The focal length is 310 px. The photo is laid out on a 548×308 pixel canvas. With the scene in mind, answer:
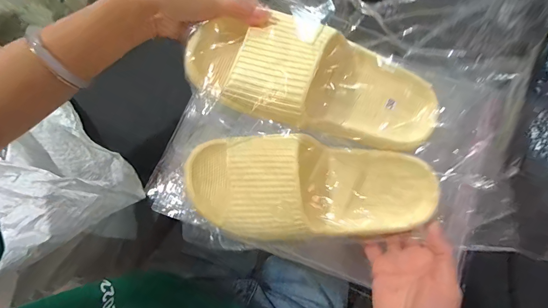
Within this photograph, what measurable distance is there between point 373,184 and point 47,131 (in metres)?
0.421

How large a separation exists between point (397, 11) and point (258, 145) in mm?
175

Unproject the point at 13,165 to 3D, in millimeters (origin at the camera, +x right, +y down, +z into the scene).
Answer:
(-317, 14, 380)

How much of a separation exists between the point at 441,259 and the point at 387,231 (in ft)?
0.198

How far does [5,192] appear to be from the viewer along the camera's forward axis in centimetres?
37.8

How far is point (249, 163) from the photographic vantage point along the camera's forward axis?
0.298 meters

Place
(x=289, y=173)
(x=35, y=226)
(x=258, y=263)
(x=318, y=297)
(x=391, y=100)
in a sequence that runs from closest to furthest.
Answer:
(x=289, y=173)
(x=391, y=100)
(x=35, y=226)
(x=318, y=297)
(x=258, y=263)

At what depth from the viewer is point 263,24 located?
0.289 m

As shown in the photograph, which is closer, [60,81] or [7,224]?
[60,81]

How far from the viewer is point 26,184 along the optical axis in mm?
379

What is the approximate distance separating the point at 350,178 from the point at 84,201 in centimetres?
31.2

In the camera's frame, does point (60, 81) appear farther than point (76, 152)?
No

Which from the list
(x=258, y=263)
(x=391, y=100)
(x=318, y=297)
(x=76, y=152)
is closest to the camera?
(x=391, y=100)

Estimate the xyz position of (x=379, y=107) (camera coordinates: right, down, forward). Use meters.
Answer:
(0.109, -0.048, 0.323)

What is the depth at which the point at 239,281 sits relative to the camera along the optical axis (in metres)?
0.524

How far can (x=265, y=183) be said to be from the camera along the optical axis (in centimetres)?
28.9

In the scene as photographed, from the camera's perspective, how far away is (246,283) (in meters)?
0.525

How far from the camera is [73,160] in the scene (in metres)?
0.423

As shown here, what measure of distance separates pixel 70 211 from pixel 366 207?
338mm

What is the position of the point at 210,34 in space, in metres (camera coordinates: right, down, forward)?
(-0.060, -0.114, 0.298)

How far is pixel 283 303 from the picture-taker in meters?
0.525

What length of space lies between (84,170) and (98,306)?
0.198 meters
